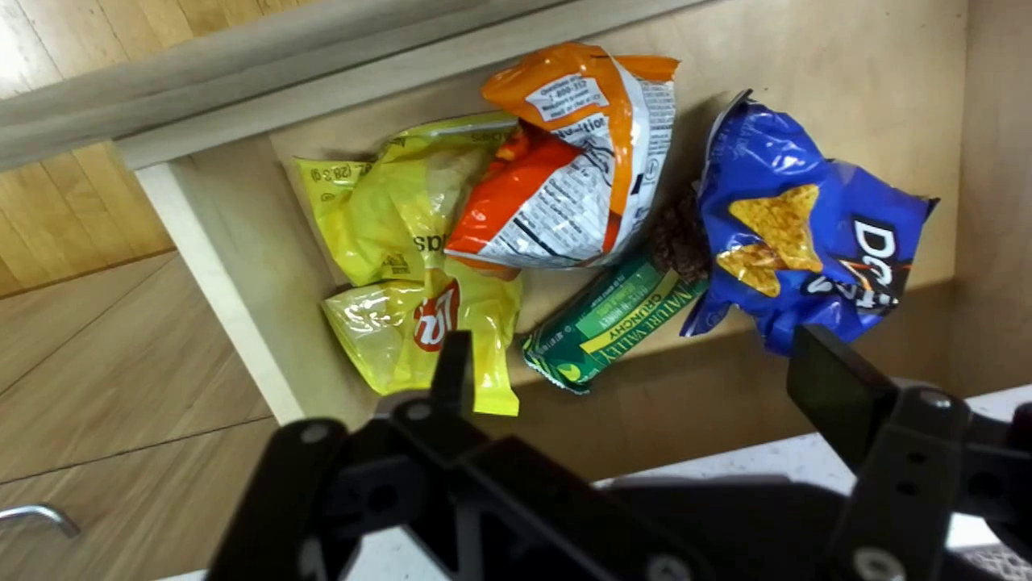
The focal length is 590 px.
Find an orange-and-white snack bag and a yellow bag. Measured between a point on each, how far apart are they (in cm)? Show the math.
Orange-and-white snack bag: pixel (572, 182), depth ≈ 23.1 cm
Yellow bag: pixel (402, 219), depth ≈ 26.8 cm
Gap across the image ≈ 7.4 cm
Depth gap = 26.8 - 23.1 = 3.7 cm
Distance = √(gap across the image² + depth gap²) = √(7.4² + 3.7²) = 8.3 cm
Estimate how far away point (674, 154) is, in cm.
30.0
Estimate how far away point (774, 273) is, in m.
0.240
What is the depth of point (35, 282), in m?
1.136
